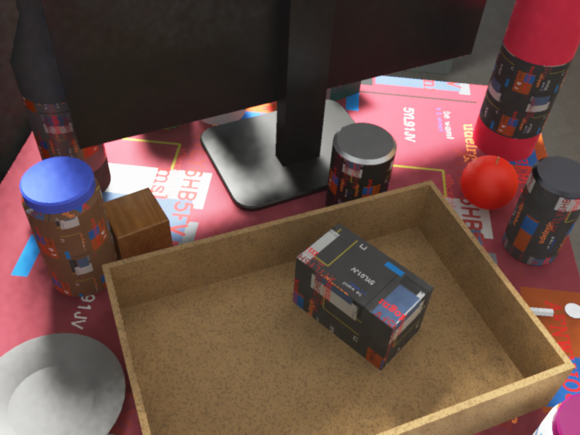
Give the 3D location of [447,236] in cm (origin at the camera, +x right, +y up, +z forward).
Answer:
(18.0, -2.2, 72.1)

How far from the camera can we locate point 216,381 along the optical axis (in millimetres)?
628

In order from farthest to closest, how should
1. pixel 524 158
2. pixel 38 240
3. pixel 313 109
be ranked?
1. pixel 524 158
2. pixel 313 109
3. pixel 38 240

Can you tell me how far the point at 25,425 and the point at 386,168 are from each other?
1.489 ft

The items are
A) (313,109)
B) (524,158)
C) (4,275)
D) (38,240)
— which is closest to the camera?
(38,240)

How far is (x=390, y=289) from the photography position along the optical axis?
2.026 feet

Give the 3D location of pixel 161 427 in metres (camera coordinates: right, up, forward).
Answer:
(-0.121, -0.197, 0.594)

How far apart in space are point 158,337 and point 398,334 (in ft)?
0.812

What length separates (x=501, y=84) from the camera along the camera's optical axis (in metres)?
0.815

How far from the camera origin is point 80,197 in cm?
59.7

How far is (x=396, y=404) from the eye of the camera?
2.034 ft

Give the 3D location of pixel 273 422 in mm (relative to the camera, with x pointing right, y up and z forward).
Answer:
(-16, -195, 602)

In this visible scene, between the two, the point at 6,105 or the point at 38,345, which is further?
the point at 6,105

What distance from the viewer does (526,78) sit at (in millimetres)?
786

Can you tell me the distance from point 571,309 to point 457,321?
13.6 cm

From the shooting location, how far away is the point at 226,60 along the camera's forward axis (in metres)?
0.714

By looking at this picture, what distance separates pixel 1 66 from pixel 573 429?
0.756 meters

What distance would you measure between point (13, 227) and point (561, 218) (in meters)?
0.632

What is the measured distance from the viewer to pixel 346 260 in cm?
64.0

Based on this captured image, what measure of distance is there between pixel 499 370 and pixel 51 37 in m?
0.557

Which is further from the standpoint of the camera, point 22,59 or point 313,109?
point 313,109

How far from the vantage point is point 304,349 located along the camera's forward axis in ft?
2.158

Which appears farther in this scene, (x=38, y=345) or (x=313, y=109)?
(x=313, y=109)
